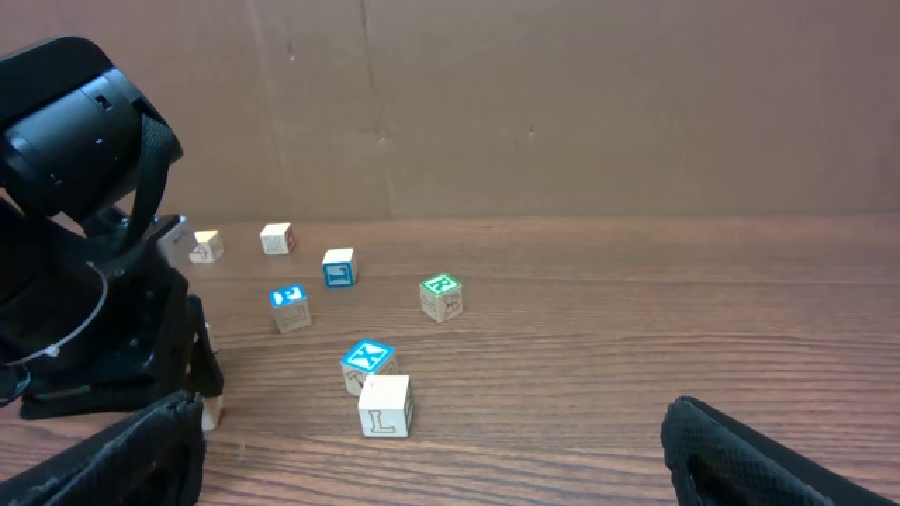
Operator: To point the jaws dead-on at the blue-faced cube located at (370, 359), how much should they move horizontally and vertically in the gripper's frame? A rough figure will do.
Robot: left 6 centimeters and down 14 centimeters
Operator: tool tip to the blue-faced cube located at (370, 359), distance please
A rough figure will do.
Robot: 25 centimeters
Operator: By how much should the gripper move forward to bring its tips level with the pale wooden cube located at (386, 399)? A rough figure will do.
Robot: 16 centimeters
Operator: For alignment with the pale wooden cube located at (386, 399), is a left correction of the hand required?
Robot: yes
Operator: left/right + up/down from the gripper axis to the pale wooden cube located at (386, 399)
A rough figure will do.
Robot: left 4 centimeters and down 14 centimeters
